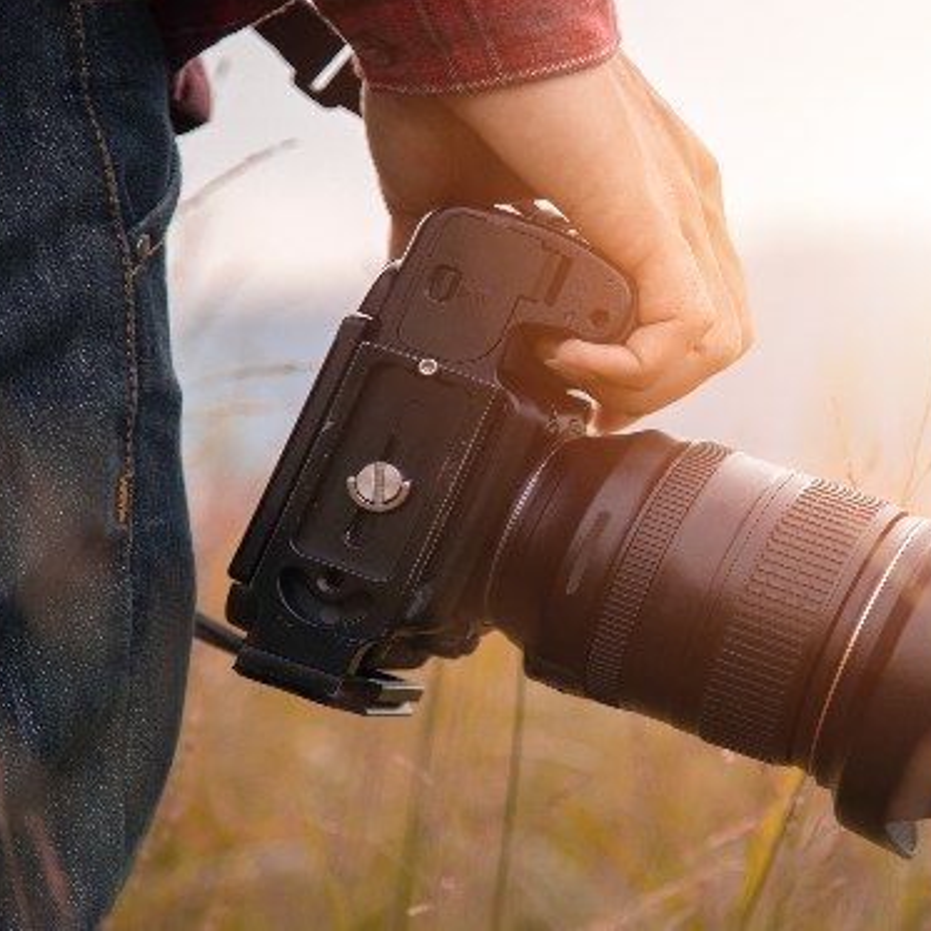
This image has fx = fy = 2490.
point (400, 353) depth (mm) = 687
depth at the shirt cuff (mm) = 618
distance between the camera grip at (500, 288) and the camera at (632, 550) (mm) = 86
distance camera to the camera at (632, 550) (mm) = 715
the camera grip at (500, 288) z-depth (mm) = 689
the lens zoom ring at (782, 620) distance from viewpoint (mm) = 706
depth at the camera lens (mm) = 705
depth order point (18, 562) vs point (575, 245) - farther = point (575, 245)
